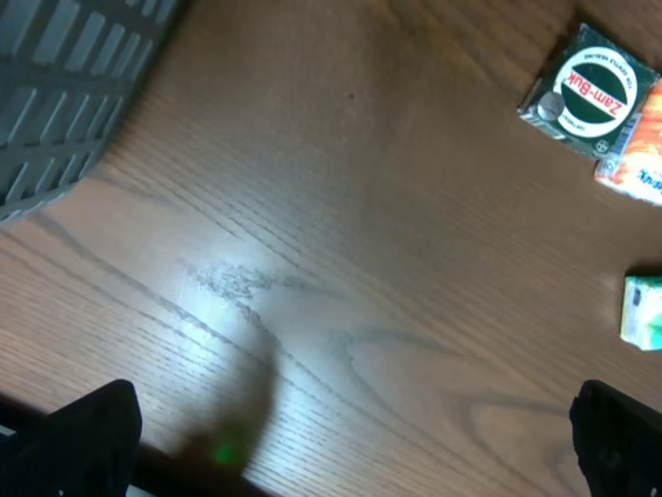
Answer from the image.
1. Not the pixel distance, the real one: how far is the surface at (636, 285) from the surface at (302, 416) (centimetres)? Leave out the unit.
27.3
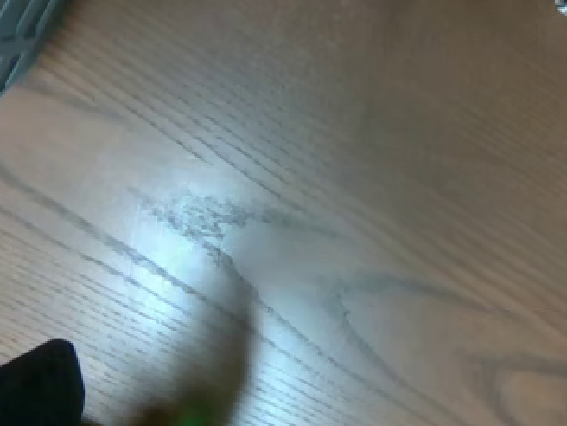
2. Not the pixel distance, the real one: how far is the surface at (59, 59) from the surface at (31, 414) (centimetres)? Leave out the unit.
27.0
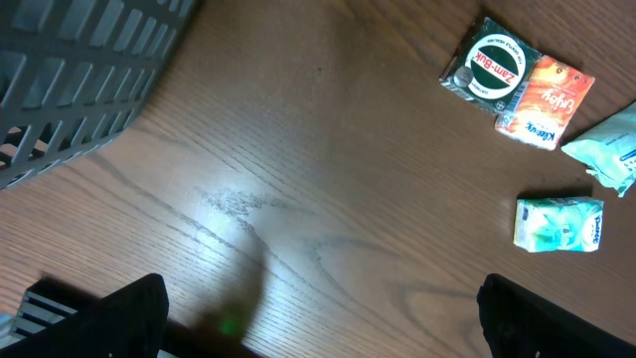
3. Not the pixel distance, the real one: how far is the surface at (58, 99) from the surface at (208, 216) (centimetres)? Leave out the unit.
18.3
